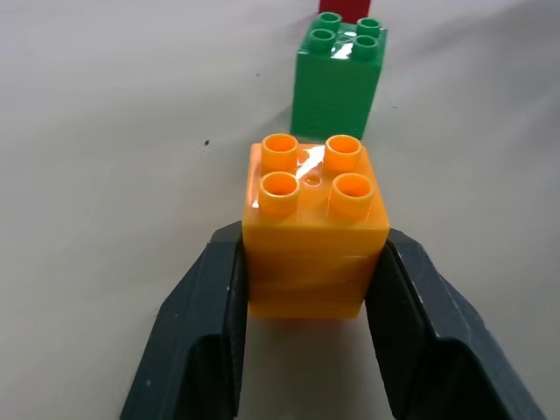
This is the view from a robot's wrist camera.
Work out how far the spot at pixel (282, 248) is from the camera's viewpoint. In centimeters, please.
7.8 centimeters
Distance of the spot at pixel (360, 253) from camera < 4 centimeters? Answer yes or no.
no
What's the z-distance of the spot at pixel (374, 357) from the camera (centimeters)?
8.3 centimeters
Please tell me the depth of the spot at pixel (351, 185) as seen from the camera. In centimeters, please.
7.9 centimeters
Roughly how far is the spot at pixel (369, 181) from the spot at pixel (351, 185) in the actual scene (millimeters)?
4 millimeters
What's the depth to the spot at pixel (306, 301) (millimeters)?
92 millimeters
